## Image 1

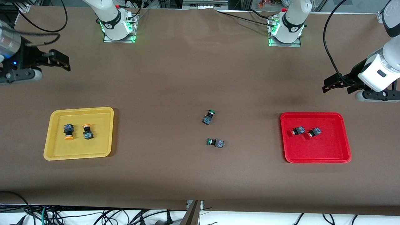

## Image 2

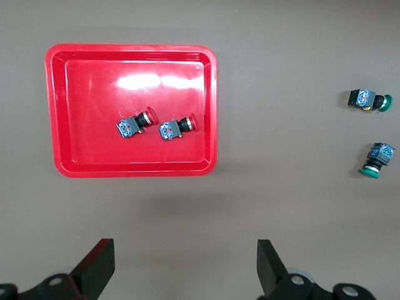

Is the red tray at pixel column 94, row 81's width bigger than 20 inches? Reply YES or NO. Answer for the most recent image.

NO

